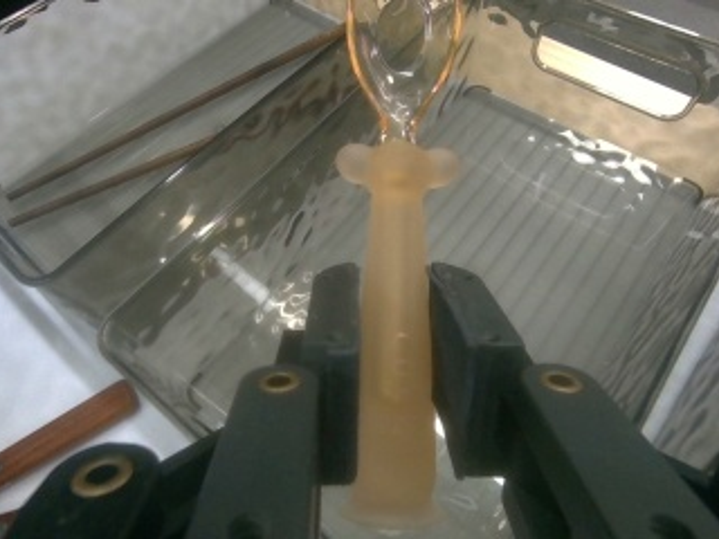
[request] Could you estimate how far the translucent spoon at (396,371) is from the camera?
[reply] 0.081 metres
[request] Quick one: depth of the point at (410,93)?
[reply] 0.100 metres
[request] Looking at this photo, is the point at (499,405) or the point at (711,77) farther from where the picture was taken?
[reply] the point at (711,77)
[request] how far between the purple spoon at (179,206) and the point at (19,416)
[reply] not in this picture
